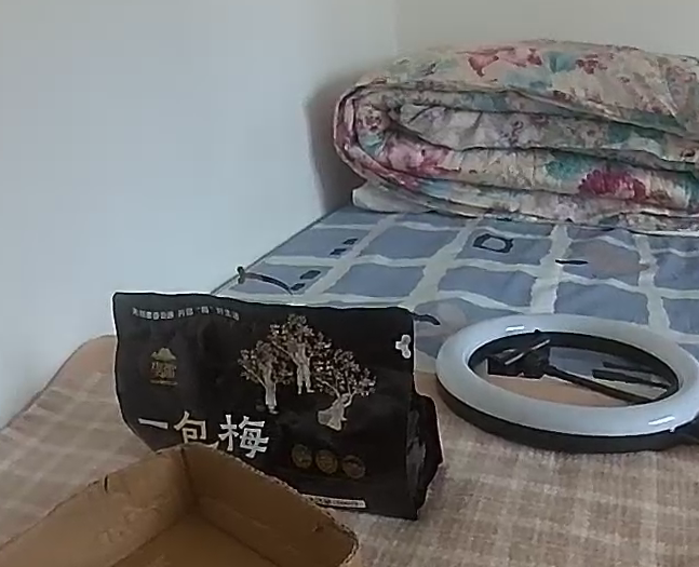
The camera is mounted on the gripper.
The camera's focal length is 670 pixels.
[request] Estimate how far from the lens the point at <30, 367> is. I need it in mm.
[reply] 642 millimetres.
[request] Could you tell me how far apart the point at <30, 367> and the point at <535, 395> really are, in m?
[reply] 0.505 metres.
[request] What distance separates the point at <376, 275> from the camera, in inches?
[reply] 36.4 inches.
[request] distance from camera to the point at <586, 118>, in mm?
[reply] 1068 millimetres.
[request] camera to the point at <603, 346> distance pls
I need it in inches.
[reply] 25.9 inches.
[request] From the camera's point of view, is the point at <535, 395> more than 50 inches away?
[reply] No.
